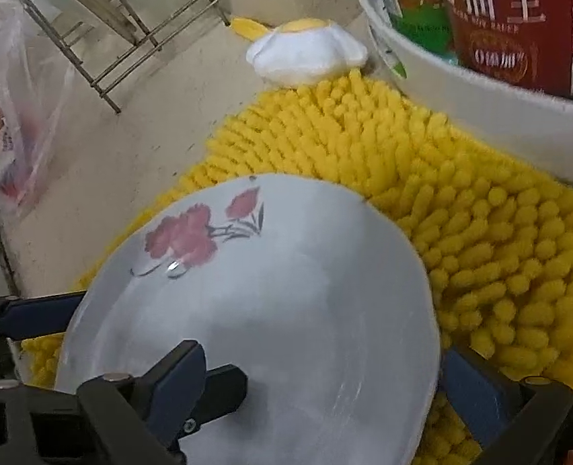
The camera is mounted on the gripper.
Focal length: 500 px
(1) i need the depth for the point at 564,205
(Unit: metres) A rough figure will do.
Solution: About 0.17 metres from the camera.
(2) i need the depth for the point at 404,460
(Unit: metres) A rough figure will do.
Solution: About 0.14 metres from the camera.
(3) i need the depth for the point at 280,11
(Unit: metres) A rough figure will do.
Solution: About 0.33 metres from the camera.
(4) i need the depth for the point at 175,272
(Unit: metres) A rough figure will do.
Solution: About 0.23 metres from the camera.
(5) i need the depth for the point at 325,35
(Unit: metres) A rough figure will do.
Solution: About 0.25 metres from the camera.
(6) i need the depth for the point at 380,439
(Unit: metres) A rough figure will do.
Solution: About 0.15 metres from the camera.
